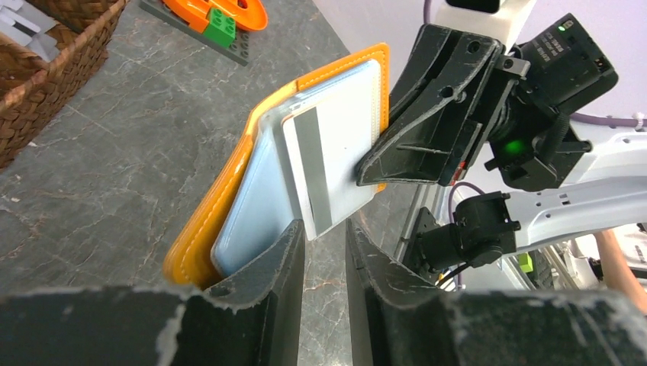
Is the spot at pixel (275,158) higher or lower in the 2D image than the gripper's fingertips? higher
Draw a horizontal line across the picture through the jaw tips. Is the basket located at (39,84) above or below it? above
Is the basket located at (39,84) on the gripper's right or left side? left
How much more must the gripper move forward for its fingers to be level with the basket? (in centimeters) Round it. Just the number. 7
